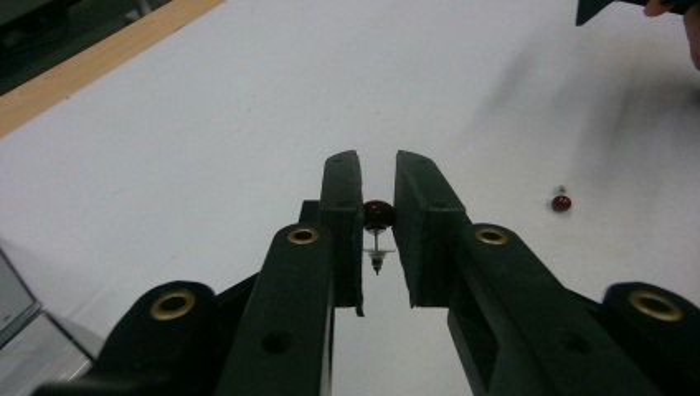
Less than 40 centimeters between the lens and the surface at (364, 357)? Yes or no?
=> yes
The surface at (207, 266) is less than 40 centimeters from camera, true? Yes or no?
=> yes
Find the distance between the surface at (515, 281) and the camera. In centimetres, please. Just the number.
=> 6.3
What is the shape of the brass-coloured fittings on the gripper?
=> Round, like rings
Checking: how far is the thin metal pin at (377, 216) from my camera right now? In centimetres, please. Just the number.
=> 10.5
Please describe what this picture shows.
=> A dark gripper holds a small, dark red stud earring between its jaws above a white surface, where a similar earring lies to the right, while part of a hand and a dark object appear in the upper right corner.
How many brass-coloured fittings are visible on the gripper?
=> Four
